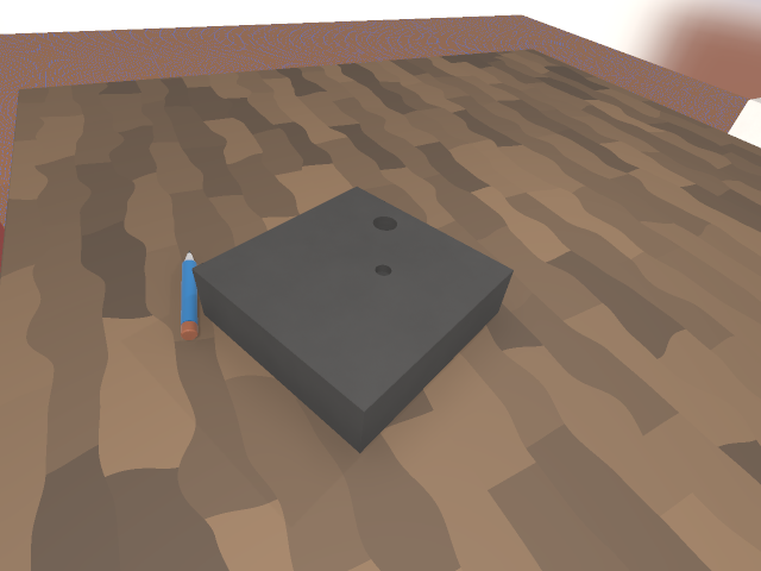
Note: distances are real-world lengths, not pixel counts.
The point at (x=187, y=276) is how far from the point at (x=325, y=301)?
15.9 centimeters
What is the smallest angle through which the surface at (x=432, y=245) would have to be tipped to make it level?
0 degrees
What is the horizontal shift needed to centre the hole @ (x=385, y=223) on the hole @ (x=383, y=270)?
7.3 centimeters
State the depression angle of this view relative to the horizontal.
42 degrees
